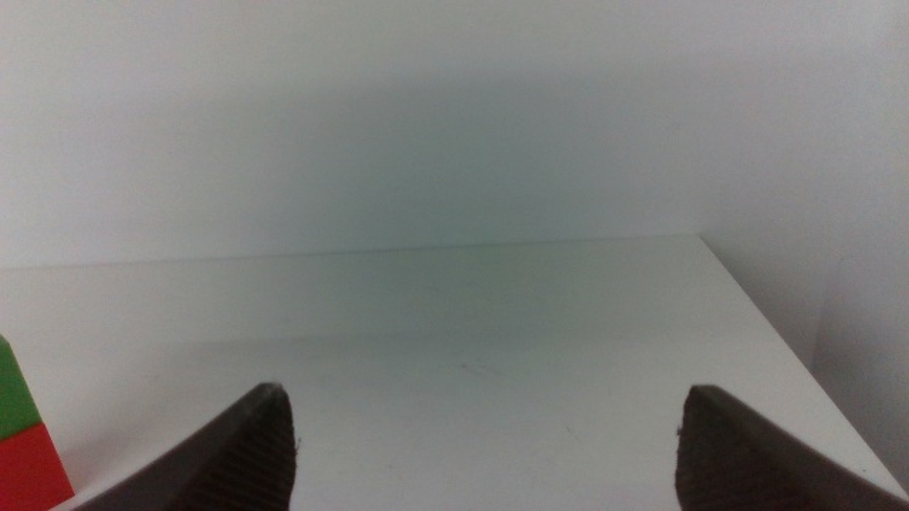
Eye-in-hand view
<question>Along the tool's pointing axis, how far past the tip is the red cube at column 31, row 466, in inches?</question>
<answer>7.4 in</answer>
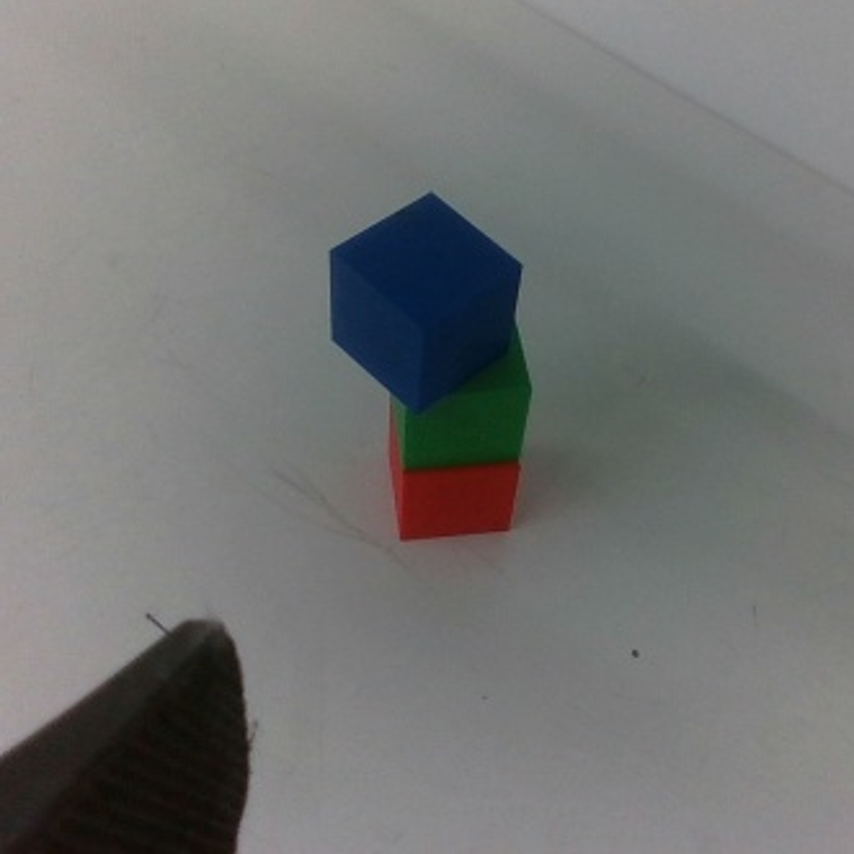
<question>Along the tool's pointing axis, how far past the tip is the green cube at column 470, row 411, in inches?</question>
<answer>13.1 in</answer>
